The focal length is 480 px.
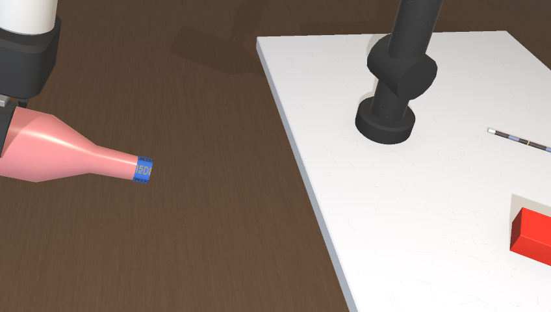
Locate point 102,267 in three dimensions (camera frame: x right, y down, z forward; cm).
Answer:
(-58.0, 37.5, 160.1)

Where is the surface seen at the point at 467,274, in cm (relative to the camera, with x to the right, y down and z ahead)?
(24.2, 15.0, 60.1)

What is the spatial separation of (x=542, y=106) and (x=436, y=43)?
0.26 m

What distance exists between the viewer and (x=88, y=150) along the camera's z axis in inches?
20.60

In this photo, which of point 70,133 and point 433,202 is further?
point 433,202

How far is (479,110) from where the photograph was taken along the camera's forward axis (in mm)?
874

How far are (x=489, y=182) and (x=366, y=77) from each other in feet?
1.02

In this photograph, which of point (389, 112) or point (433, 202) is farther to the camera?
point (389, 112)

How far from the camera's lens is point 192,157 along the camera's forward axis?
2032 mm

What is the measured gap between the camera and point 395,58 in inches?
27.38

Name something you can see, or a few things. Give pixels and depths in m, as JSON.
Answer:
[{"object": "bottle", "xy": [61, 152], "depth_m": 0.503}]

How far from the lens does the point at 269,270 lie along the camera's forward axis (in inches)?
65.03

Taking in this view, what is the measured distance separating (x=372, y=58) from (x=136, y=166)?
39.4cm

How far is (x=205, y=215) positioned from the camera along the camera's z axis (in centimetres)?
180.6

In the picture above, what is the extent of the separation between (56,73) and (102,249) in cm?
115.7

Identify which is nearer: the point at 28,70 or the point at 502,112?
the point at 28,70

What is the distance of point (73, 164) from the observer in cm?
51.4

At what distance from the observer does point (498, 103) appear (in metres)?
0.90
